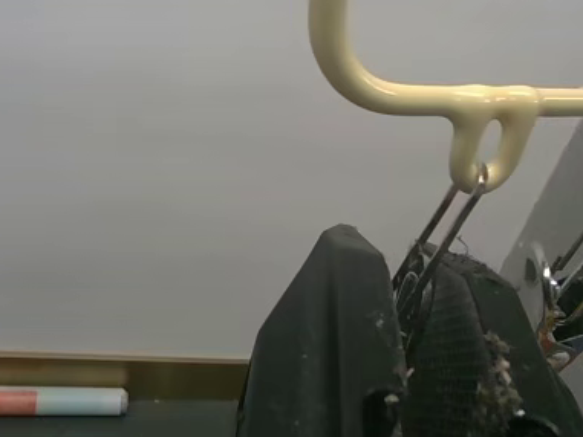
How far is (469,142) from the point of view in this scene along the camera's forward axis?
0.105 meters

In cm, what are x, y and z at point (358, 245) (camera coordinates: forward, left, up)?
(8.3, -0.9, -0.4)

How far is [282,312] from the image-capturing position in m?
0.075

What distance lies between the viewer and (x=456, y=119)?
101 millimetres

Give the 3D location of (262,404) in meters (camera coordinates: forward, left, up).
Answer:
(0.066, 0.003, -0.020)

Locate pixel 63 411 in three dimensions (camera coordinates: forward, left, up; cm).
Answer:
(97.3, 36.0, -30.7)

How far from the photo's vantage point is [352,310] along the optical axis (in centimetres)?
7.0

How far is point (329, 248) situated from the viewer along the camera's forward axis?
3.25 inches

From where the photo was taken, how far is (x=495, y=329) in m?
0.072

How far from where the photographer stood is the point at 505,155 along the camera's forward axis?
0.111 m

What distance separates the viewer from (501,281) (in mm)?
81

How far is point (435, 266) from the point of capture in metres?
0.089
